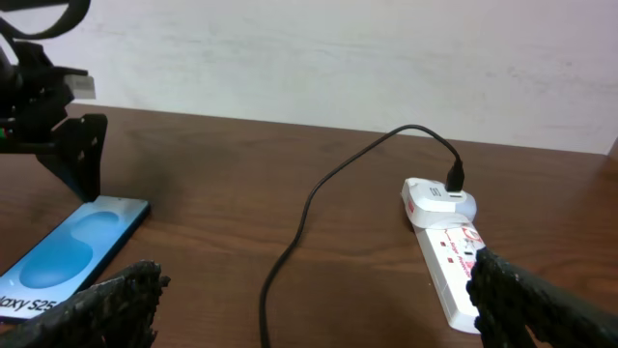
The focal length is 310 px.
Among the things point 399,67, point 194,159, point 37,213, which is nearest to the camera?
point 37,213

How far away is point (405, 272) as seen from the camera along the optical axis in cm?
31.3

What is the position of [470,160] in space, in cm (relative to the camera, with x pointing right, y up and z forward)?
(28.3, 2.0, 53.6)

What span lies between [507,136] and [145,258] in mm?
656

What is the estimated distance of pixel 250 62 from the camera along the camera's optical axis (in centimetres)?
56.7

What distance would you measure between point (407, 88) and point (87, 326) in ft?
1.948

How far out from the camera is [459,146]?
585mm

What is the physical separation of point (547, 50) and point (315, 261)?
551mm

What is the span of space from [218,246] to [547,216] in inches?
16.56

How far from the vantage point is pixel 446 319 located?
0.270 metres

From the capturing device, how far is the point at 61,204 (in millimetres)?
368

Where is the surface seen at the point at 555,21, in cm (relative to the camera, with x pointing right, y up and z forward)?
(41.4, 24.9, 51.4)

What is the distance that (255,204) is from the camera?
0.392m

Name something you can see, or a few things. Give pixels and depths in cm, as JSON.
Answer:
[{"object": "black plug", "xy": [455, 178], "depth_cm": 36.5}]

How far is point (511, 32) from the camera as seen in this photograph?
52.4cm

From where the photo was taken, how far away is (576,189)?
47.5 cm

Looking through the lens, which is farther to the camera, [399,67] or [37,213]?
[399,67]

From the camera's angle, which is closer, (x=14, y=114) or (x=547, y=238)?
(x=14, y=114)
